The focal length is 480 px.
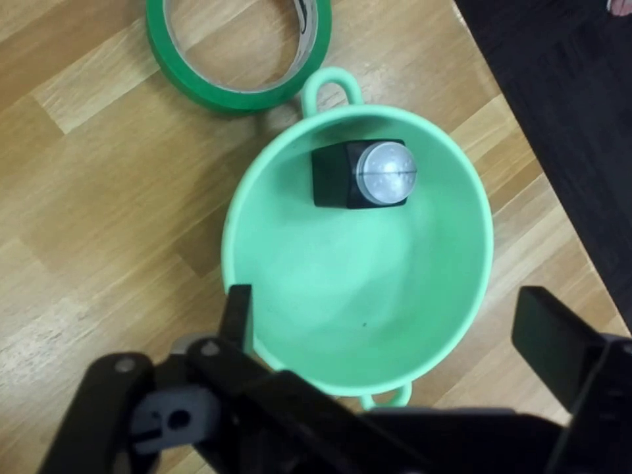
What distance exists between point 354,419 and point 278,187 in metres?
0.21

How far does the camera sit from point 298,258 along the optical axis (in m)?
0.30

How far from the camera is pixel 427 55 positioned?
312 mm

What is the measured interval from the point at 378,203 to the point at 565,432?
0.17 meters

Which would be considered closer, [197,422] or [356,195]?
[197,422]

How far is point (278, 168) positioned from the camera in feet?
0.94

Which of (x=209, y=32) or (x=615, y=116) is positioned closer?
(x=209, y=32)

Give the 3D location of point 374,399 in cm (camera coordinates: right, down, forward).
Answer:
(3.7, 10.3, 30.6)

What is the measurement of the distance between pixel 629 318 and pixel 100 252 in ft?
5.18

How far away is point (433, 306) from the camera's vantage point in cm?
30.3

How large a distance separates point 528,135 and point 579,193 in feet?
0.75

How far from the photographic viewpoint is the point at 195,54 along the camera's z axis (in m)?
0.27

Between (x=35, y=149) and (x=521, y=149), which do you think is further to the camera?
(x=521, y=149)

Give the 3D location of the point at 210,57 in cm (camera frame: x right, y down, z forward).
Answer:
(-5.9, -10.1, 26.9)

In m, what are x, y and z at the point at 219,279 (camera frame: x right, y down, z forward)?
(-0.057, 0.025, 0.283)

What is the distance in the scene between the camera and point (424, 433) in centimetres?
8.9

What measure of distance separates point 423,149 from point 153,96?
0.498 ft

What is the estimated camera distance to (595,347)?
12.5 cm

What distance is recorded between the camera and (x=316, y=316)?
305mm

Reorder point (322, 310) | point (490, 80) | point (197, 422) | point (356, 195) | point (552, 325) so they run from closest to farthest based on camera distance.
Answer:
point (197, 422) < point (552, 325) < point (356, 195) < point (322, 310) < point (490, 80)

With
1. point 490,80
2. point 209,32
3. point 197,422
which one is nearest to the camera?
point 197,422

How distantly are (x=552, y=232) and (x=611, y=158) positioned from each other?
1.21 m

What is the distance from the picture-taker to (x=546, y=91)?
1.27m
